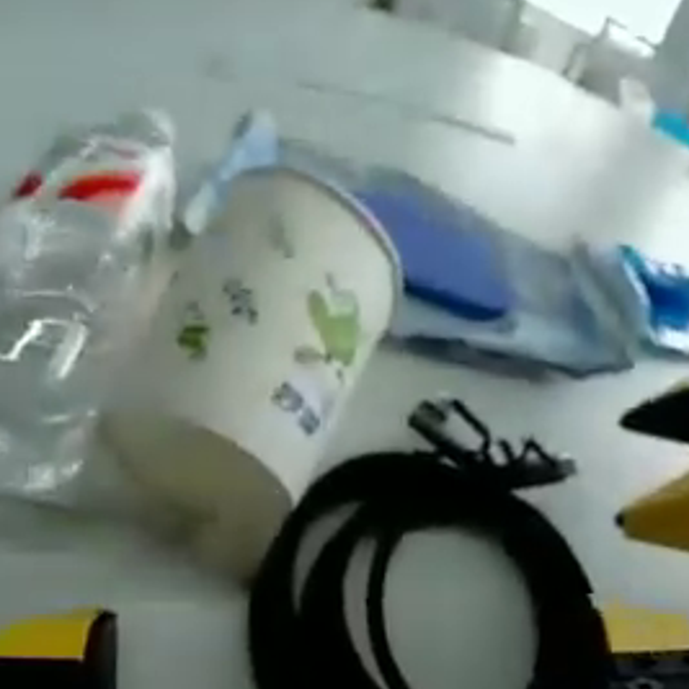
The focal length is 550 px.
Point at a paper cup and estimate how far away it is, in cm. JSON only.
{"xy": [274, 308], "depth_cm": 12.6}
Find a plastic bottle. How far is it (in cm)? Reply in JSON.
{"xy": [52, 290], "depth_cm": 12.6}
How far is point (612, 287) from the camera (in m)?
0.308
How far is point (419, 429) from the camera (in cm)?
18.2
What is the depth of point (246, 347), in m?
0.119
